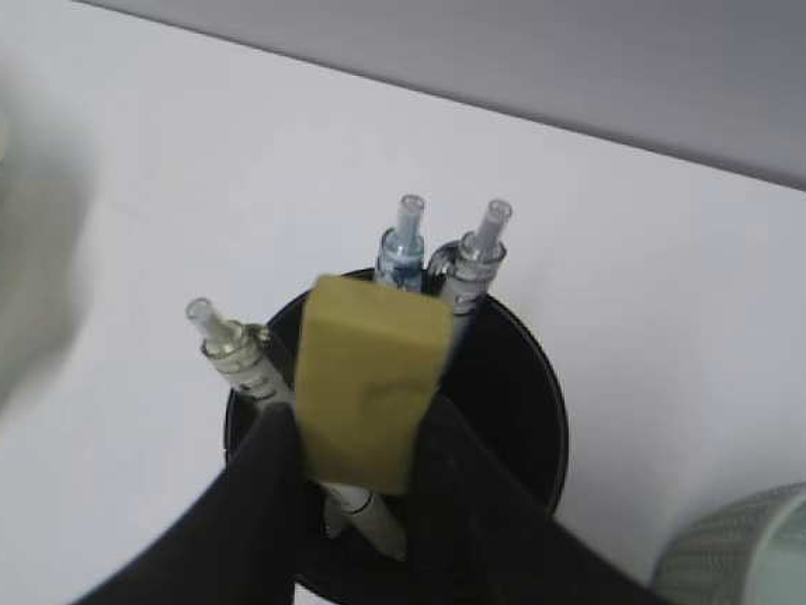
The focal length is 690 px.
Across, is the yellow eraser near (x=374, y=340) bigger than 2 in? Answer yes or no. no
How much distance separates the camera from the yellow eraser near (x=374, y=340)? 4.0 in
